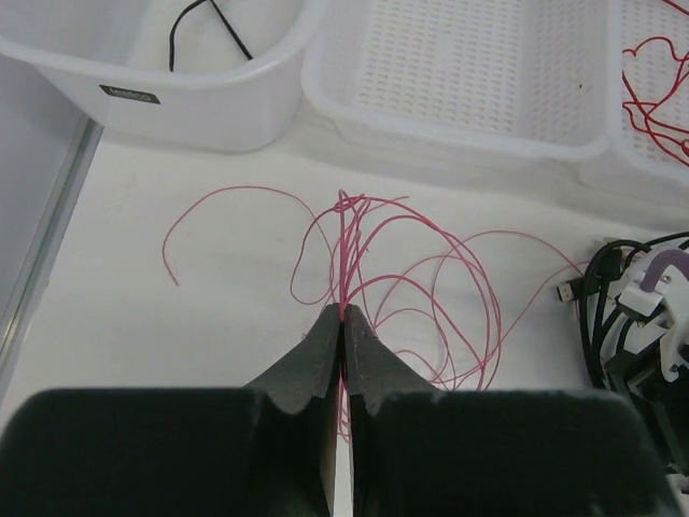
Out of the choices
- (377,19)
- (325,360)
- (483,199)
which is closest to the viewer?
(325,360)

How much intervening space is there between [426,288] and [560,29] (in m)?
0.303

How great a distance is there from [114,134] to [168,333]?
219 millimetres

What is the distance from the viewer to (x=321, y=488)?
0.070 metres

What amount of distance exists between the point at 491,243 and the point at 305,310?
0.648 ft

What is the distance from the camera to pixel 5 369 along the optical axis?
0.382m

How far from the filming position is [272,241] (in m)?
0.414

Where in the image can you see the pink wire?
(342, 242)

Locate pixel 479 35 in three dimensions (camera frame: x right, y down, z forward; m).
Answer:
(0.153, -0.265, 0.481)

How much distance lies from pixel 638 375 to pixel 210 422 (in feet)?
1.096

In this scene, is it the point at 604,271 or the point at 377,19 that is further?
the point at 377,19

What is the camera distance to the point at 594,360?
15.32 inches

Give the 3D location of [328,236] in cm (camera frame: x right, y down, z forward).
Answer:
(-1.8, -2.8, 41.8)

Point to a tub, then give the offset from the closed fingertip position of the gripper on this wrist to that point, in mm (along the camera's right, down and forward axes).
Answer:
(216, 108), offset (-105, -146, 197)

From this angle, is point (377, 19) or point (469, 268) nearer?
point (469, 268)

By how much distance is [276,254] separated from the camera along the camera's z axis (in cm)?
41.1

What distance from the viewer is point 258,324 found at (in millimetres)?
393

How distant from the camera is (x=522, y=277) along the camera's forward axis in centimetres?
41.7

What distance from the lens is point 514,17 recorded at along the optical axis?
0.490 meters
